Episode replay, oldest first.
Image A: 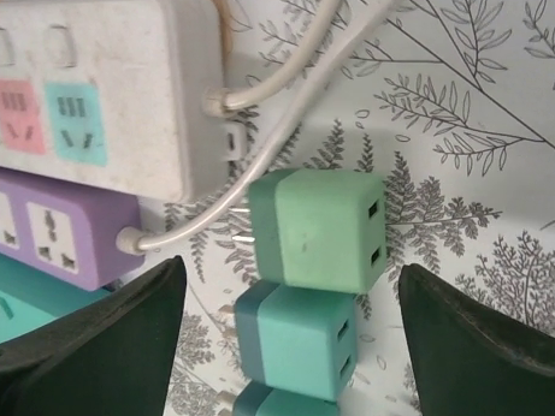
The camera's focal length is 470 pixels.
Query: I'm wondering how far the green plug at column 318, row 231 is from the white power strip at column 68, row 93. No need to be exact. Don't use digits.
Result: Twelve centimetres.
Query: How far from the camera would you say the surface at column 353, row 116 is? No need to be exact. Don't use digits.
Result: Seventeen centimetres.
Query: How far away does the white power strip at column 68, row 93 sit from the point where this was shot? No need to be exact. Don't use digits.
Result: Twenty centimetres.
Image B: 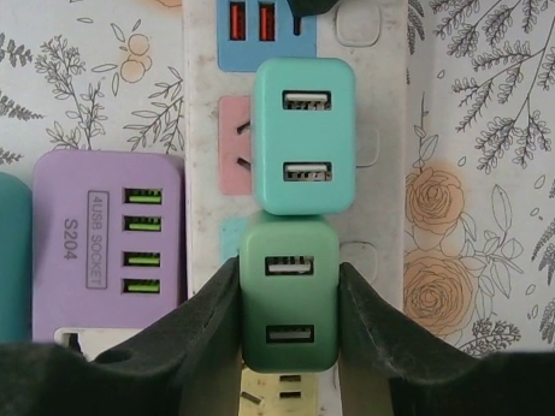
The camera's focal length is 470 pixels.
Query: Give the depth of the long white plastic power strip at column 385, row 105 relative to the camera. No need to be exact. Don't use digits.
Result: Sixteen centimetres.
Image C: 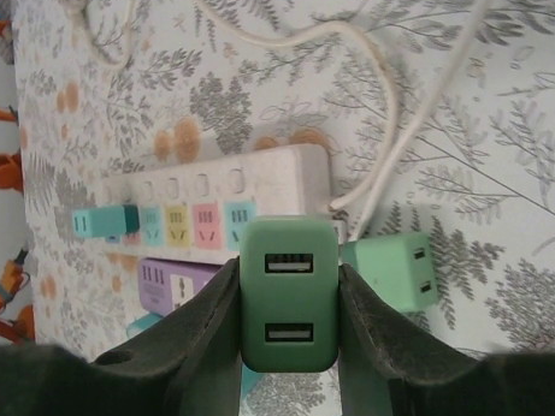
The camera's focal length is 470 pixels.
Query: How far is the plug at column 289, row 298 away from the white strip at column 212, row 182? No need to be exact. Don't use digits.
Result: Twenty-four centimetres.
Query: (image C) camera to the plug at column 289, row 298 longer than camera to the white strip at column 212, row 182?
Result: No.
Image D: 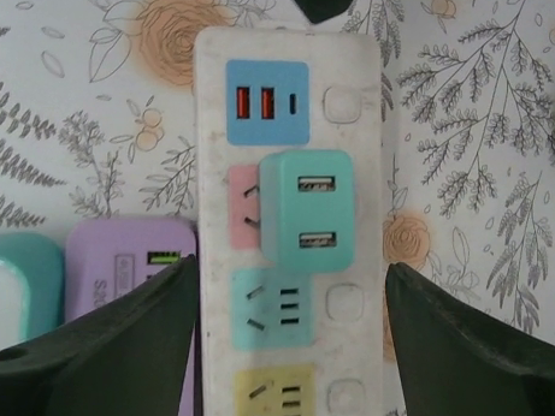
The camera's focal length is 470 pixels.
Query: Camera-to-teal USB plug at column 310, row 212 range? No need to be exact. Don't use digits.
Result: Fifteen centimetres.
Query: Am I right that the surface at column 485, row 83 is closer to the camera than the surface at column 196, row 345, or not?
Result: No.
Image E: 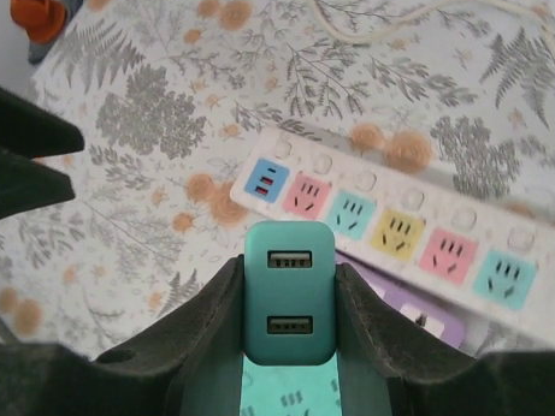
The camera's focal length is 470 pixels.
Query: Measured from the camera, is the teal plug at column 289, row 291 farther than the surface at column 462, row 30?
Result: No.
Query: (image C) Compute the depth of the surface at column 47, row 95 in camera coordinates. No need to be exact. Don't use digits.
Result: Sixty-seven centimetres.
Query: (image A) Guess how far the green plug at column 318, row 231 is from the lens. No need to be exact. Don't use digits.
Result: Sixteen centimetres.
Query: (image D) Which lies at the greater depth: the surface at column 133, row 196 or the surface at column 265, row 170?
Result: The surface at column 133, row 196.
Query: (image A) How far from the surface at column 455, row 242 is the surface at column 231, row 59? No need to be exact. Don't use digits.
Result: Eleven centimetres.
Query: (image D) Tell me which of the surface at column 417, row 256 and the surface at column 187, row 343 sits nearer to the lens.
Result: The surface at column 187, row 343.
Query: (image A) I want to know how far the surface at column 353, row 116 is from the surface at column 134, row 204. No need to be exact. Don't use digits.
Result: Thirteen centimetres.
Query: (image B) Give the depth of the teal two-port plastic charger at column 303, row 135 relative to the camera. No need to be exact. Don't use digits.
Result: Twelve centimetres.
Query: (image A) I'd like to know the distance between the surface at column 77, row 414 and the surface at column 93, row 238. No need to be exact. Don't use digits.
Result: Sixteen centimetres.
